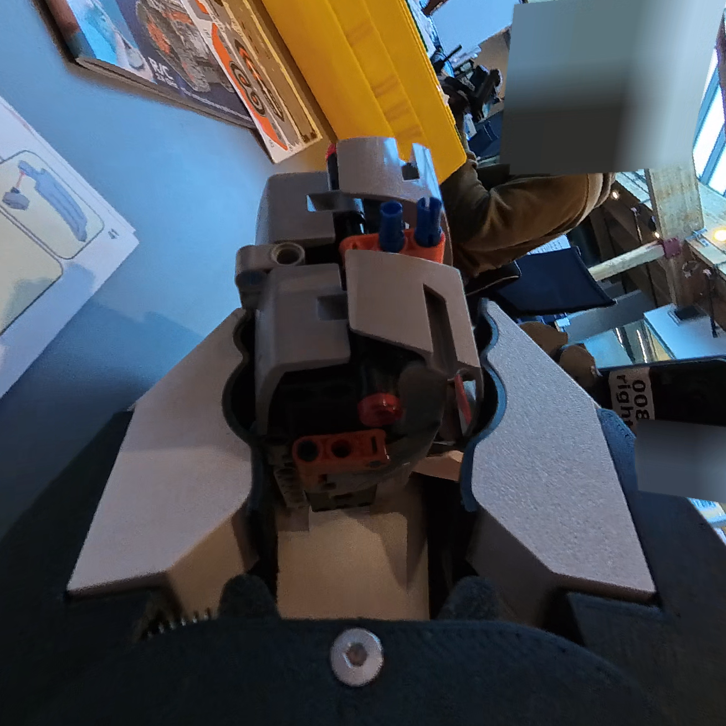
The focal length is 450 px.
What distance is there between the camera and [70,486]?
0.252 ft

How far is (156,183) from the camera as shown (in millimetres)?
173

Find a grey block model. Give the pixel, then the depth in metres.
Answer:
[356, 332], 0.077 metres

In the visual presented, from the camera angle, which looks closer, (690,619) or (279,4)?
(690,619)

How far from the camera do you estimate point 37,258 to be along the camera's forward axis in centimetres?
11.9

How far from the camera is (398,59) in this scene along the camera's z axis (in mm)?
373

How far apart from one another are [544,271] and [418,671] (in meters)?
1.49

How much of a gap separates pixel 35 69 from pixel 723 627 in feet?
0.70

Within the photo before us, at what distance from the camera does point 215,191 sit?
207 millimetres

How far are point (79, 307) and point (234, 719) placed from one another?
11.5 cm

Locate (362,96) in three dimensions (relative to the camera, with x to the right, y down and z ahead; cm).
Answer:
(0.0, -24.5, 39.6)

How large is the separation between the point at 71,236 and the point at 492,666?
0.14 metres

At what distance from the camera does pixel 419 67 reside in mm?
374

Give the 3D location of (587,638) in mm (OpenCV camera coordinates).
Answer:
(28, 34, 56)

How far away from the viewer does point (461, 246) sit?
1.09 metres

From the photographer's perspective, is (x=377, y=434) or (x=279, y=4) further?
(x=279, y=4)

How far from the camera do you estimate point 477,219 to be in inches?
40.96

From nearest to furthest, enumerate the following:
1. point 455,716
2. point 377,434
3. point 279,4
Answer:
1. point 455,716
2. point 377,434
3. point 279,4
